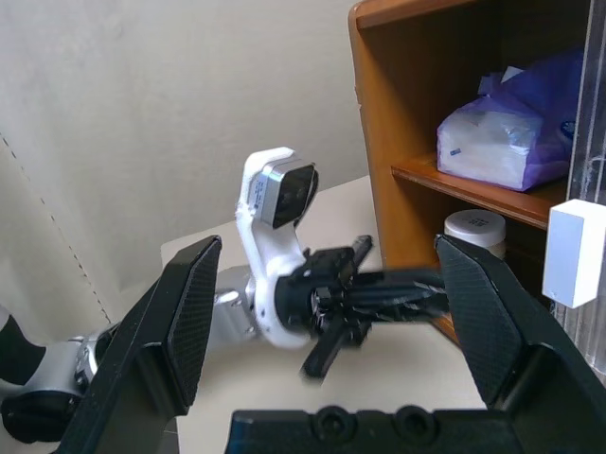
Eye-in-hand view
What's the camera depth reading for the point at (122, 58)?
73.7cm
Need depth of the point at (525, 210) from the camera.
23.7cm
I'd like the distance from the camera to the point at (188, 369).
7.8cm
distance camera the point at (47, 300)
85.3cm
